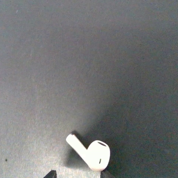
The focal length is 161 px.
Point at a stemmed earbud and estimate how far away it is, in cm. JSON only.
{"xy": [90, 150], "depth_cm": 11.1}
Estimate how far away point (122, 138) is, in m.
0.10
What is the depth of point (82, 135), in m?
0.11
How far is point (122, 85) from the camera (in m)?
0.10
